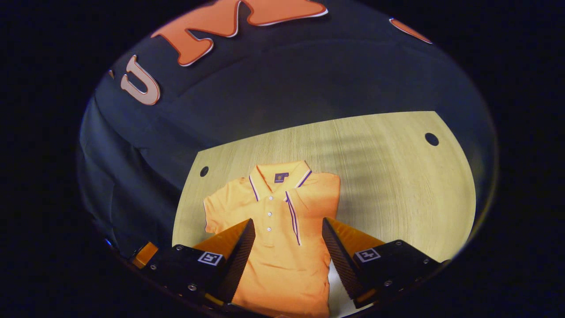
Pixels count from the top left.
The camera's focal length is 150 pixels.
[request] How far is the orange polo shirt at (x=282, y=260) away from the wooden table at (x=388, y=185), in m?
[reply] A straight line from the orange polo shirt at (x=282, y=260) to the wooden table at (x=388, y=185) would be 0.30 m long.
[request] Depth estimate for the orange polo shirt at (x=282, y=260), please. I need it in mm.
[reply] Looking through the camera, the orange polo shirt at (x=282, y=260) is about 232 mm away.
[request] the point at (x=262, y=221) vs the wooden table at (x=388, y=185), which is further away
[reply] Of the point at (x=262, y=221) and the wooden table at (x=388, y=185), the camera is farther from the point at (x=262, y=221).
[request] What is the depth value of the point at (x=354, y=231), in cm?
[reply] In camera coordinates, the point at (x=354, y=231) has a depth of 10 cm.
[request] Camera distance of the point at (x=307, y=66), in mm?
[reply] The distance from the camera to the point at (x=307, y=66) is 240 mm.
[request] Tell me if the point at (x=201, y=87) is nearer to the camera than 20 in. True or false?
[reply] True.
